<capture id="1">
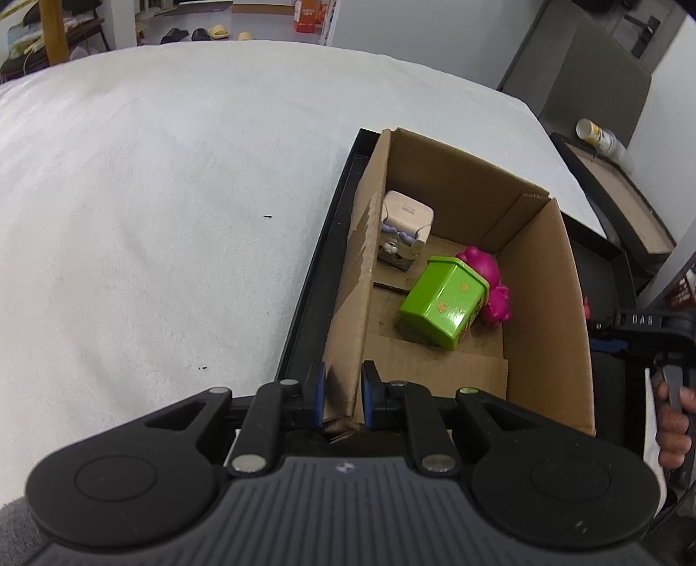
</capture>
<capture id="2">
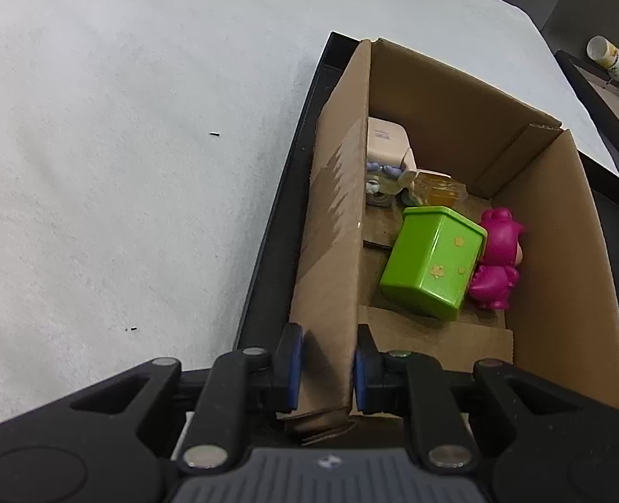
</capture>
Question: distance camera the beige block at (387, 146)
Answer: 22.8 cm.

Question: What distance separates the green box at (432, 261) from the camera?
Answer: 20.4 cm.

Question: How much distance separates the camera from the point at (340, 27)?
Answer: 37.9 cm.

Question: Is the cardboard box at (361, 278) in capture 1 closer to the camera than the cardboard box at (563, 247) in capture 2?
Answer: Yes.

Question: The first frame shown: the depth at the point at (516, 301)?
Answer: 23.8 cm.

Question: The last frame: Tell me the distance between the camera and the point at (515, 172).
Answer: 26.3 cm.

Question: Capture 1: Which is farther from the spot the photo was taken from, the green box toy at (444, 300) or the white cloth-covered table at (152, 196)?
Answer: The white cloth-covered table.

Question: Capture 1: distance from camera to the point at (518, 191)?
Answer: 21.8 cm.

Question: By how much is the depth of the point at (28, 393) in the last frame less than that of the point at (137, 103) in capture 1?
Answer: 16.7 cm.

